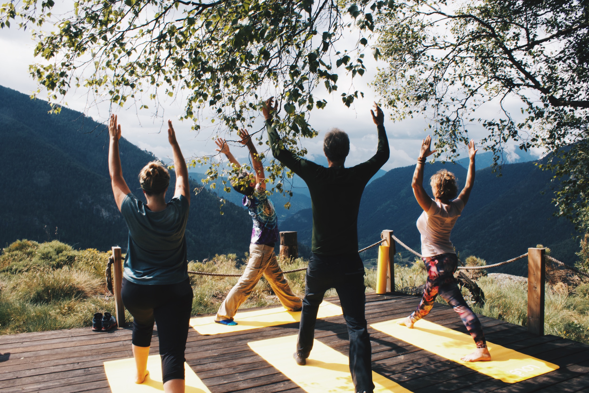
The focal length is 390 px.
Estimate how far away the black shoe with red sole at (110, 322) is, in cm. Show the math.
Opposite edges: (107, 311), (107, 330)
Real size ≈ 21.4 cm
Size in pixels = 330 − 311 = 19 px
Distance from the camera = focal length × real size ÷ size in pixels = 390 × 21.4 ÷ 19 = 439.3 cm
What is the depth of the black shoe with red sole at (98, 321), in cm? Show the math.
Opposite edges: (98, 312), (96, 331)
Real size ≈ 21.4 cm
Size in pixels = √((98 − 96)² + (331 − 312)²) = 19 px
Distance from the camera = focal length × real size ÷ size in pixels = 390 × 21.4 ÷ 19 = 439.3 cm
